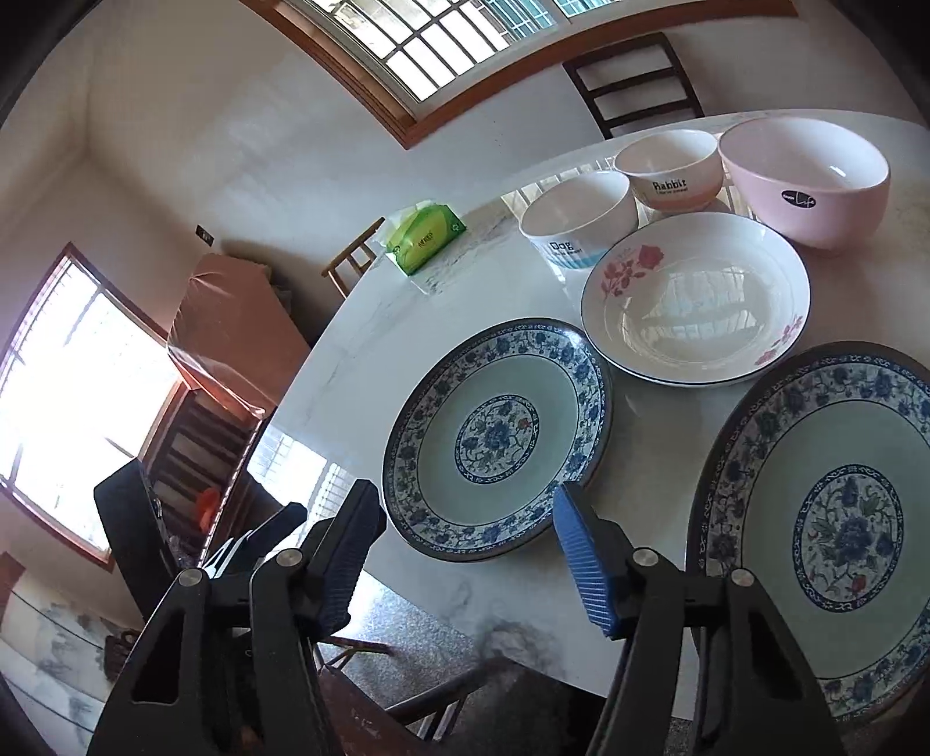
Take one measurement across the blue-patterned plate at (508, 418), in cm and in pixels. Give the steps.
Real size ≈ 19.1 cm
Opposite edges: (409, 542), (585, 336)
Apparent size = √((585 − 409)² + (542 − 336)²) = 271 px
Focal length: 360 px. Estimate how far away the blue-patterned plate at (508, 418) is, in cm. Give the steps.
Distance = focal length × real size / apparent size = 360 × 19.1 / 271 = 25.4 cm
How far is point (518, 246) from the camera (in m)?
0.423
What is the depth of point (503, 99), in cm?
86.7
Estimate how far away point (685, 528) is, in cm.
15.0
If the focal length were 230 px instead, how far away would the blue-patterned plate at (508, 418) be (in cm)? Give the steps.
Distance = focal length × real size / apparent size = 230 × 19.1 / 271 = 16.2 cm
